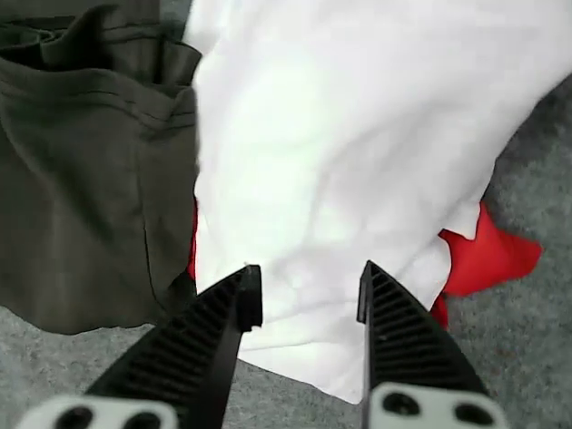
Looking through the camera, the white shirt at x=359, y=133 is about 0.17 metres away.
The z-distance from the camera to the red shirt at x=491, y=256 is 0.21 metres.
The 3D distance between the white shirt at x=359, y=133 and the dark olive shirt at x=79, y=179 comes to 0.15 metres.
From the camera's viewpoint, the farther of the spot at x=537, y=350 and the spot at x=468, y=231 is the spot at x=537, y=350.
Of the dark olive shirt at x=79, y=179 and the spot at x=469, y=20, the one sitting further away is the dark olive shirt at x=79, y=179.
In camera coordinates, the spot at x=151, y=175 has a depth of 0.21 metres.
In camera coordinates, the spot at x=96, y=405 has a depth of 0.07 metres.
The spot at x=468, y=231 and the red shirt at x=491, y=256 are 0.02 metres apart.
